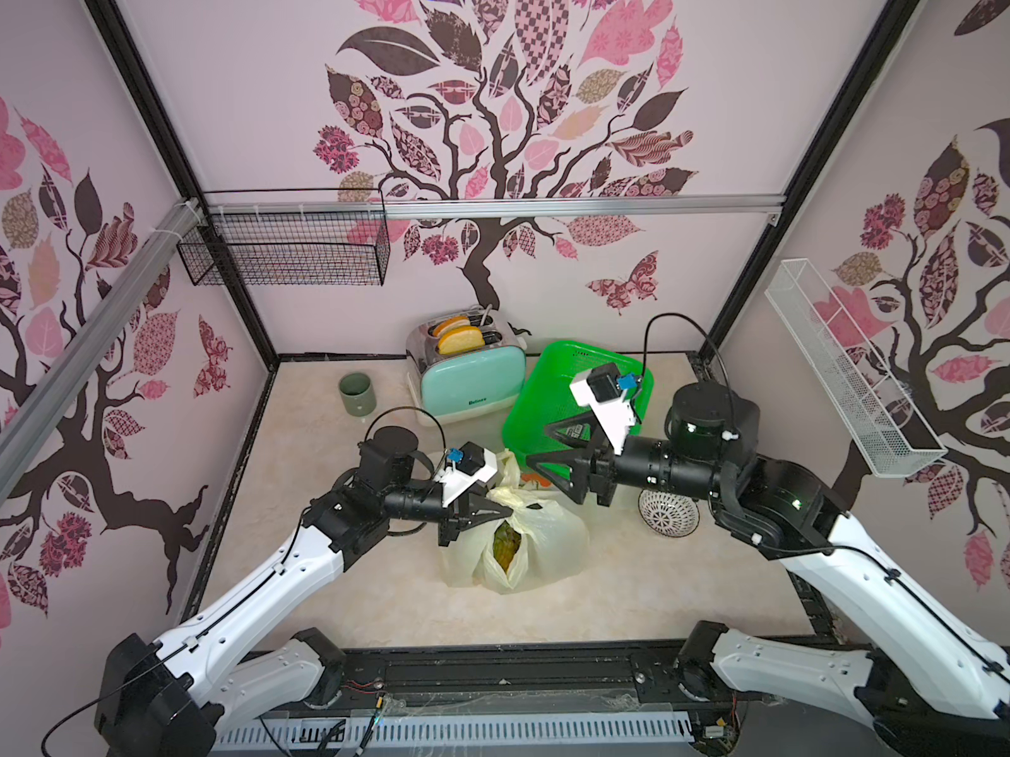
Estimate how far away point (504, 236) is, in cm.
102.4
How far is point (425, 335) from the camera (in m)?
1.019
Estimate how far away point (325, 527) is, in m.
0.530
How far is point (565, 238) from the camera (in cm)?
102.4
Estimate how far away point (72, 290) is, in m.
0.654
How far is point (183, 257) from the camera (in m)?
0.834
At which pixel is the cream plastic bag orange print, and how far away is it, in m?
(553, 539), 0.655 m
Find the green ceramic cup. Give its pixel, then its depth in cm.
(356, 391), 106.3 cm
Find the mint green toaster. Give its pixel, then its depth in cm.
(445, 388), 97.7 cm
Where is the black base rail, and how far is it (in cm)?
(461, 682), 76.3 cm
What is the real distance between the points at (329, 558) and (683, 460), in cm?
39.0
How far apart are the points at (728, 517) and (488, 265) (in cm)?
79.9
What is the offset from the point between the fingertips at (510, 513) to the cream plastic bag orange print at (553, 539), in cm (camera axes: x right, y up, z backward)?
6.2, -3.7, 0.0
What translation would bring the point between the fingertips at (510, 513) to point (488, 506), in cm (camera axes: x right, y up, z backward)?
-3.2, 1.7, 2.8
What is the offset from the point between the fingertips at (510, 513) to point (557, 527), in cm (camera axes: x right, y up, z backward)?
6.6, -1.9, 0.2
